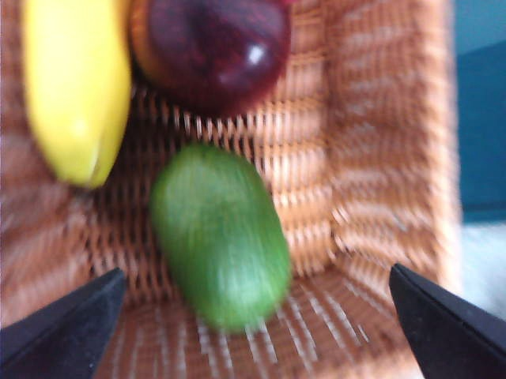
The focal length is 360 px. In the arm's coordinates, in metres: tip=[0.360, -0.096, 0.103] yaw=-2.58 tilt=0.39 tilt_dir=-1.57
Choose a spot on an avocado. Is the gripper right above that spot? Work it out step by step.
Avocado: at (217, 225)
Where the gripper would land: (250, 262)
Error right in the image ~ -0.013 m
Error up in the image ~ 0.015 m
Image right, in the arm's axes = (cos(yaw), sin(yaw)) = (cos(-2.58), sin(-2.58)) = (-0.846, -0.533)
Image up, in the arm's axes = (-sin(yaw), cos(yaw)) = (0.533, -0.846)
Move = error right * image right + error up * image up = -0.013 * (-0.846, -0.533) + 0.015 * (0.533, -0.846) = (0.019, -0.006) m
Target = tip + move = (0.360, -0.096) + (0.019, -0.006) = (0.379, -0.102) m
Length of the move = sqrt(0.019**2 + (-0.006)**2) = 0.01992 m
Lined up (within 0.02 m)? 0.01992 < 0.02, so yes
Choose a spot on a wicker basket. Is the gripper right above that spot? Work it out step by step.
Wicker basket: at (350, 142)
Where the gripper would land: (250, 262)
Error right in the image ~ 0.060 m
Error up in the image ~ 0.052 m
Image right, in the arm's axes = (cos(yaw), sin(yaw)) = (cos(-2.58), sin(-2.58)) = (-0.846, -0.533)
Image up, in the arm's axes = (-sin(yaw), cos(yaw)) = (0.533, -0.846)
Move = error right * image right + error up * image up = 0.060 * (-0.846, -0.533) + 0.052 * (0.533, -0.846) = (-0.023, -0.076) m
Target = tip + move = (0.360, -0.096) + (-0.023, -0.076) = (0.337, -0.172) m
Length of the move = sqrt((-0.023)**2 + (-0.076)**2) = 0.079 m
Lined up (within 0.02 m)? 0.079 >= 0.02, so no
